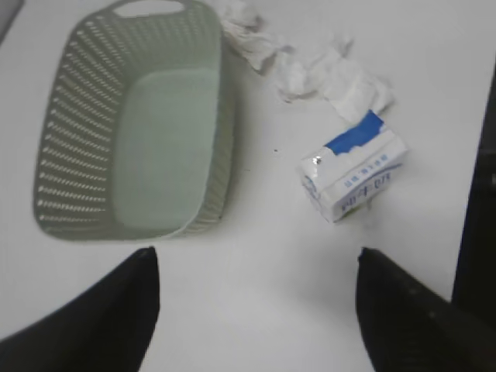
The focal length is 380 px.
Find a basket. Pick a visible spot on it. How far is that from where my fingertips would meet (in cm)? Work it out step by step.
Where the fingertips would meet: pixel (257, 278), depth ≈ 12.0 cm
Basket: pixel (131, 123), depth ≈ 41.6 cm
Forward = object depth - fingertip depth = 41.6 - 12.0 = 29.6 cm
Right of the fingertips ≈ -13.2 cm
Down from the fingertips ≈ -8.9 cm
Distance = sqrt(forward^2 + right^2 + down^2) = sqrt(29.6^2 + (-13.2)^2 + (-8.9)^2) = 33.6 cm
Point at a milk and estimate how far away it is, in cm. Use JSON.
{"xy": [354, 174], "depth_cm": 25.1}
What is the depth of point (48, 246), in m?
0.398
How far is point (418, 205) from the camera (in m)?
0.333
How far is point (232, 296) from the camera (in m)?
0.345
